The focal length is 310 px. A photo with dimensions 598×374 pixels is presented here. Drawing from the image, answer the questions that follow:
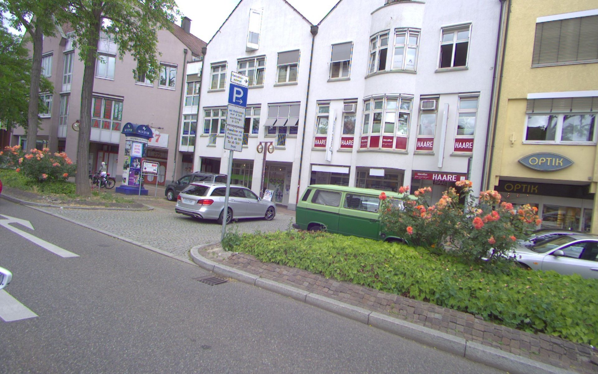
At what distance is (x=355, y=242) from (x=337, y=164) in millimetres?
12535

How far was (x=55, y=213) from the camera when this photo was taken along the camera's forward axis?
9214mm

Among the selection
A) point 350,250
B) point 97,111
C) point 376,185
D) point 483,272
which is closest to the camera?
point 483,272

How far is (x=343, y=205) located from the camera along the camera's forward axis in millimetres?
9306

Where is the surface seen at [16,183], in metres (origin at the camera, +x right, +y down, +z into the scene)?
(-12.50, -0.52, 13.51)

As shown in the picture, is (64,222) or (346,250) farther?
(64,222)

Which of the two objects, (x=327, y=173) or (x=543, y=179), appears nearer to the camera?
(x=543, y=179)

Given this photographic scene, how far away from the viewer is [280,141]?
22.5 metres

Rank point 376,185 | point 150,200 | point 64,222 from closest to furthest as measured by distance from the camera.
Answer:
point 64,222, point 150,200, point 376,185

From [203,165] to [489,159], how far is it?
24.8 meters

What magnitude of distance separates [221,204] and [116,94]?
72.4 feet

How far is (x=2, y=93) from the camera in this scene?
1618 cm

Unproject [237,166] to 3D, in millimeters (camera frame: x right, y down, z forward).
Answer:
(-5542, -2447, 26953)

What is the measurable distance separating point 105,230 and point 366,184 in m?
15.8

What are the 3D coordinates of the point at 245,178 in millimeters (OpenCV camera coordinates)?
(-4614, -1356, 25729)

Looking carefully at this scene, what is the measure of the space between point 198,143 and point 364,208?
59.8 feet

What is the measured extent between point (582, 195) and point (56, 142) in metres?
38.1

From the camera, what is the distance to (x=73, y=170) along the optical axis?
13.8 m

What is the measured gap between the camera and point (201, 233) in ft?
30.1

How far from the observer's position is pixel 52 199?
34.6ft

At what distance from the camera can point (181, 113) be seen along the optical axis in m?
27.8

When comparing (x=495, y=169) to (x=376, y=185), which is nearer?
(x=495, y=169)

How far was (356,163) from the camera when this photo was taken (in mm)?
17948
